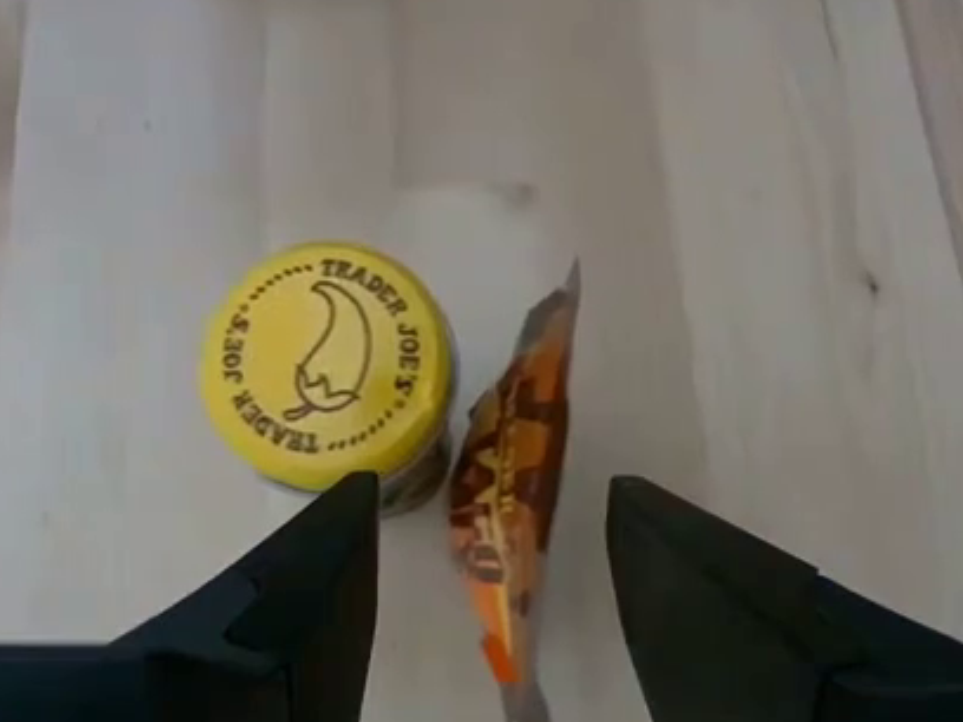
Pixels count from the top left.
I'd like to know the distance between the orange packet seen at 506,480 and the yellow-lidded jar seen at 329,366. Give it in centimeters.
4.0 centimeters
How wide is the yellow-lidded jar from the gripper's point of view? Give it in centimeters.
4.8 centimeters
